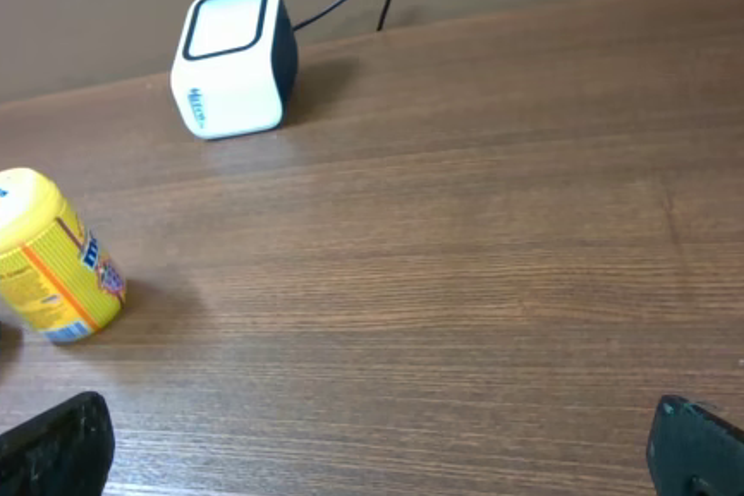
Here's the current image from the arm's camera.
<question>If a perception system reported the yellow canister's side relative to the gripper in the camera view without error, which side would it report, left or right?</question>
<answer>left</answer>
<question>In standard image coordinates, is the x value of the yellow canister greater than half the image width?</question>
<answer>no</answer>
